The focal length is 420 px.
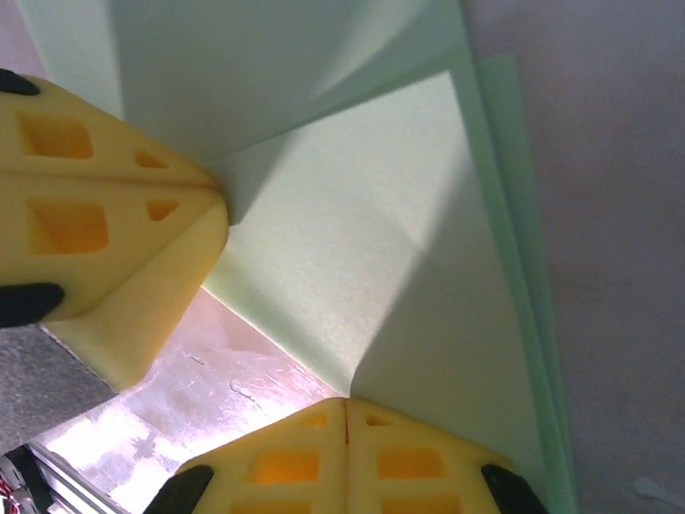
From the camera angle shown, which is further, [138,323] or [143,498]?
[143,498]

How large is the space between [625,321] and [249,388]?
8.7 cm

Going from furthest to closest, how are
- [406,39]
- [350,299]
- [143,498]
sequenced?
[143,498]
[350,299]
[406,39]

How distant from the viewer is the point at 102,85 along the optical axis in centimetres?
9.6

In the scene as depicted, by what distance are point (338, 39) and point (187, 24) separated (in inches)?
1.29

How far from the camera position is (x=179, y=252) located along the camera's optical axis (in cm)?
7.2

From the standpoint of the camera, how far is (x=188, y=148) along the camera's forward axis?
0.088 m

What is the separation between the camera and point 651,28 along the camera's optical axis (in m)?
0.044

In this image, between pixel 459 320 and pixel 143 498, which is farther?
pixel 143 498

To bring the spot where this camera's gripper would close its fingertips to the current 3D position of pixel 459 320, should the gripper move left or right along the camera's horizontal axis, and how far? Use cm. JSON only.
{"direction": "right", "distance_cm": 1.8}

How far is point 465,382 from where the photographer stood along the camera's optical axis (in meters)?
0.072

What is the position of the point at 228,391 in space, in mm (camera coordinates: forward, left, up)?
(117, 32, -36)

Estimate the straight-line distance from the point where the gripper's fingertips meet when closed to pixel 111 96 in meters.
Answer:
0.091

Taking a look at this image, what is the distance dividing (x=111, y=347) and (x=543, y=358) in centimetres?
6.5

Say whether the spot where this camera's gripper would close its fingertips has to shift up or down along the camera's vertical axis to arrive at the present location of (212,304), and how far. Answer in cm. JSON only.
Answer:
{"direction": "up", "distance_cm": 2.5}

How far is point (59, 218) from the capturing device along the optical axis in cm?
6.4

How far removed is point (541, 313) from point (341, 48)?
49 millimetres

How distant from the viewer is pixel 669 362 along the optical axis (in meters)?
0.056

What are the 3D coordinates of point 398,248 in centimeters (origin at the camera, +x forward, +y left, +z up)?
(6.9, -0.9, 0.2)

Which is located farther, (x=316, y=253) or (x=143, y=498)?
(x=143, y=498)

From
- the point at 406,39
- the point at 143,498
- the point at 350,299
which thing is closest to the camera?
the point at 406,39

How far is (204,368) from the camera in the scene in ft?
0.390

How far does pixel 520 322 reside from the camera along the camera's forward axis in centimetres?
6.3

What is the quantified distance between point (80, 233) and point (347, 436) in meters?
0.056

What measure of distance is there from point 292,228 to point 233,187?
1.6cm

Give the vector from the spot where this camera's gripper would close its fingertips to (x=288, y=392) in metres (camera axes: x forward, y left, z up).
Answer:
(0.009, 0.014, 0.003)

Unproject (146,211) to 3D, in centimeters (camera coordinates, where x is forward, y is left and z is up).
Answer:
(6.9, 3.3, 0.8)
